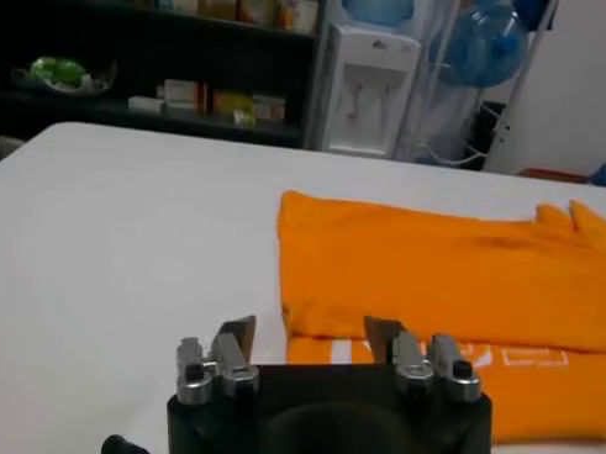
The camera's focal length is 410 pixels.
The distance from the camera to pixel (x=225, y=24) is 1.483 m.
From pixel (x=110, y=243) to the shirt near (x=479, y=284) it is 0.344 m.
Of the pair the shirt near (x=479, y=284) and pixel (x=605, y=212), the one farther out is pixel (x=605, y=212).
